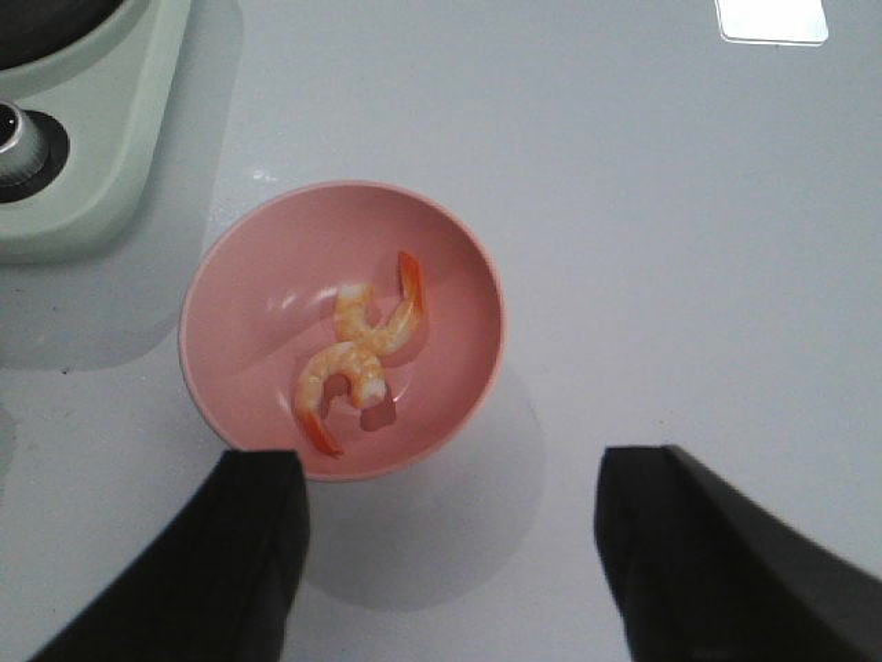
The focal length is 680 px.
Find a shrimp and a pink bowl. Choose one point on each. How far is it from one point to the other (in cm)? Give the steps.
Shrimp: at (347, 359), depth ≈ 31.8 cm
Pink bowl: at (258, 304), depth ≈ 31.8 cm
Difference across the image ≈ 4.9 cm
Depth difference = 31.8 - 31.8 = 0.0 cm
Straight-line distance = √(difference across the image² + depth difference²) = √(4.9² + 0.0²) = 4.9 cm
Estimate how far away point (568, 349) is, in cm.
34.1
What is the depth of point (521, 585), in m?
0.298
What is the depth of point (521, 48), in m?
0.423
